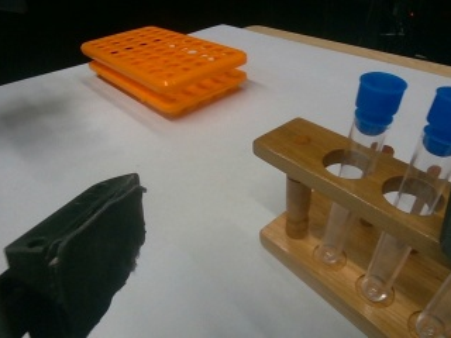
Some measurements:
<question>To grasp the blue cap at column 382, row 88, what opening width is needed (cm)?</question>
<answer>1.4 centimetres.</answer>
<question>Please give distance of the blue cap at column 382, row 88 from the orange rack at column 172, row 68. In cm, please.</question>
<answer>29.7 centimetres.</answer>
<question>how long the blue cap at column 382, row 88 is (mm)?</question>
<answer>22 millimetres.</answer>
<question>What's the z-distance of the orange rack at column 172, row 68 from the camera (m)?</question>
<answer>0.351 metres.</answer>
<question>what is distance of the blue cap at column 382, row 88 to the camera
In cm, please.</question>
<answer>10.5 centimetres.</answer>
